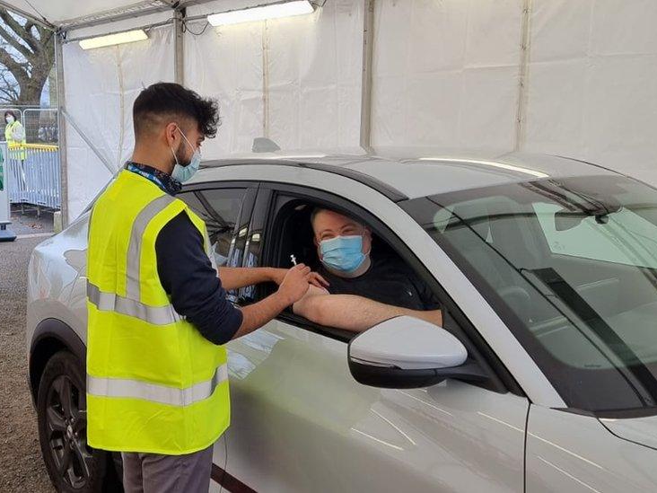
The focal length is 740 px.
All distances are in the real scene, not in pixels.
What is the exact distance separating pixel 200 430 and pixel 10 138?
1611 cm

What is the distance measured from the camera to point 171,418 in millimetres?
2086

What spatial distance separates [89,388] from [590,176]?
1808 mm

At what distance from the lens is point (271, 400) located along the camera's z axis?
2.23 metres

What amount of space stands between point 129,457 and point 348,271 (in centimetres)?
91

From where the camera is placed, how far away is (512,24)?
5689 millimetres

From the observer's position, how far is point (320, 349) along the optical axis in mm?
2191

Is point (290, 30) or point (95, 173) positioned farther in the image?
point (95, 173)

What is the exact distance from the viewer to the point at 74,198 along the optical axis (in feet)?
37.2

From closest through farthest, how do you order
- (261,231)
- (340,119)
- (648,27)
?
(261,231), (648,27), (340,119)

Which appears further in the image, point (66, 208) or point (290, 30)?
point (66, 208)

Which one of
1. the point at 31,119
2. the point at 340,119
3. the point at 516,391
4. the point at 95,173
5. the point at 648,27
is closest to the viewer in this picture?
the point at 516,391

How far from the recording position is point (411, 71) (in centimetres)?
648

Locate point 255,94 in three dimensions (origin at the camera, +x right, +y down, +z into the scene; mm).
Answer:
(-808, -1674, 8151)

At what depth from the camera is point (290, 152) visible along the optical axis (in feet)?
9.76

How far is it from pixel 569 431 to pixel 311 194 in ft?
3.68

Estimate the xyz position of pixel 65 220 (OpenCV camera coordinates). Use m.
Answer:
(-4.19, -0.41, 11.70)

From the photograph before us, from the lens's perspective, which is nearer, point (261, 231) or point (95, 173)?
point (261, 231)

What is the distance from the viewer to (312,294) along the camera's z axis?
2.36m

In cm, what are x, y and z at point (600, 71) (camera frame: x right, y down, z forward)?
(190, -122, 521)

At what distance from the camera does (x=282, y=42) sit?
773 centimetres

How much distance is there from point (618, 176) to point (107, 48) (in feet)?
29.0

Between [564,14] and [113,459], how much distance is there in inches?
171
